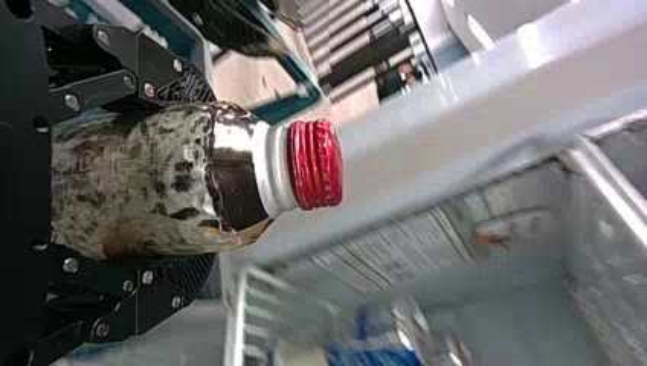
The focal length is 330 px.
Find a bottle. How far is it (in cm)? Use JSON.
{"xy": [176, 179], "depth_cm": 12.0}
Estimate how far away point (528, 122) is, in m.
0.225
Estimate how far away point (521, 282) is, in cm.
44.8
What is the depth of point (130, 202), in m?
0.127
